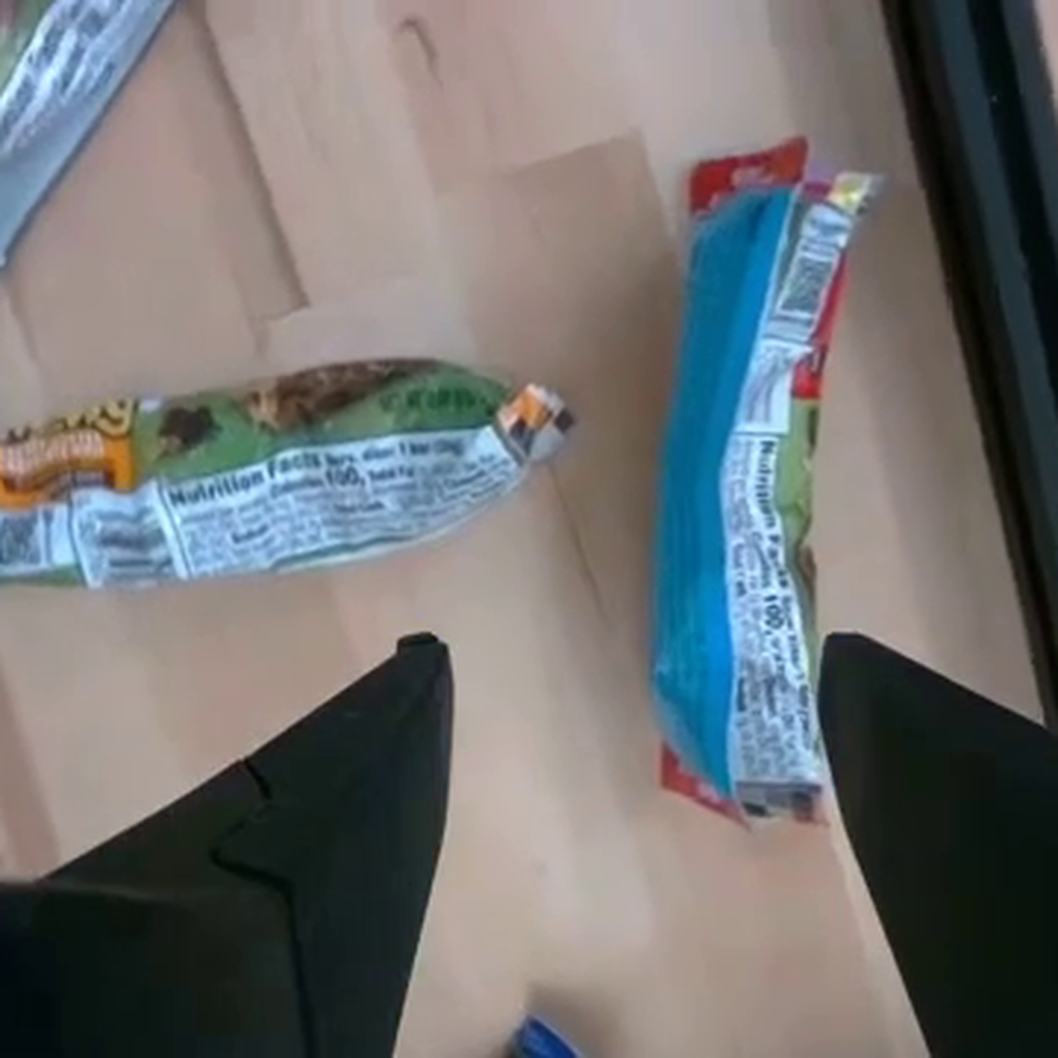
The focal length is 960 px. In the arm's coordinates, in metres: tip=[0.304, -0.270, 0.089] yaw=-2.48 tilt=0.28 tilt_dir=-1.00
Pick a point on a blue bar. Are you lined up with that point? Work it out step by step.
Blue bar: at (742, 483)
Where the gripper would land: (608, 577)
Error right in the image ≈ 0.023 m
Error up in the image ≈ 0.021 m
Image right, in the arm's axes = (cos(yaw), sin(yaw)) = (cos(-2.48), sin(-2.48)) = (-0.789, -0.614)
Image up, in the arm's axes = (-sin(yaw), cos(yaw)) = (0.614, -0.789)
Move = error right * image right + error up * image up = 0.023 * (-0.789, -0.614) + 0.021 * (0.614, -0.789) = (-0.005, -0.031) m
Target = tip + move = (0.304, -0.270) + (-0.005, -0.031) = (0.299, -0.301) m
Length of the move = sqrt((-0.005)^2 + (-0.031)^2) = 0.031 m
Lined up (within 0.02 m)? 0.031 >= 0.02, so no
